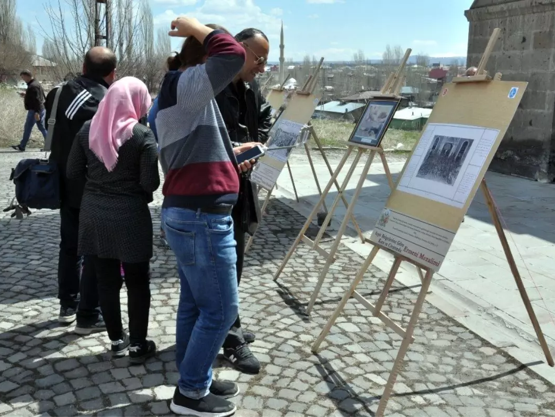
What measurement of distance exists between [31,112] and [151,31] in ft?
66.0

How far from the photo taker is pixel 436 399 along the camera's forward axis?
9.93 ft

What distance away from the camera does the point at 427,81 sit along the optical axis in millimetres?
40536

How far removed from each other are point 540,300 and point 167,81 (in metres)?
3.45

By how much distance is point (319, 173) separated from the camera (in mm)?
10185

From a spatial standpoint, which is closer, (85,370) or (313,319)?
(85,370)

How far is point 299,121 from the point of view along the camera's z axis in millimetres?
5779

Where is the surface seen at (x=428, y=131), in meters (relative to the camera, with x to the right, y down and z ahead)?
(0.93, -0.47, 3.46)

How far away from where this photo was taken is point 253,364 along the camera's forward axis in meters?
3.25

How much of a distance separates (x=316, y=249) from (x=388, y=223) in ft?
4.40

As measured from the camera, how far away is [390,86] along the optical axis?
4.49 m

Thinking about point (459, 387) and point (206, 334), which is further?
point (459, 387)

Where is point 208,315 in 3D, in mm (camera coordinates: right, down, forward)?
(-314, 488, 2599)

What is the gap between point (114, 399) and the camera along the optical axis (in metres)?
2.93

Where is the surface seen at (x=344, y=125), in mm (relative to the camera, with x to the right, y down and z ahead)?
(2326, -2862, 19609)

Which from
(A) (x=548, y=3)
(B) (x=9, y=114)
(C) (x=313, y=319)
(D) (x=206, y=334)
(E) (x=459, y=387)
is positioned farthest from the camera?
(B) (x=9, y=114)

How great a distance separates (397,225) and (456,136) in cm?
60

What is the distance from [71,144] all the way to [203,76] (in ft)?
5.44

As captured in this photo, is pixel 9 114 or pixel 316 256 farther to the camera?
pixel 9 114

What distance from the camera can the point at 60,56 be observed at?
545 inches

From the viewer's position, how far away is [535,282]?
15.7ft

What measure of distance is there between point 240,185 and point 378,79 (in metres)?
43.2

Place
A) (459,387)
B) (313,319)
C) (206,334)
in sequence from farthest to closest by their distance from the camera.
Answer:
(313,319) > (459,387) > (206,334)
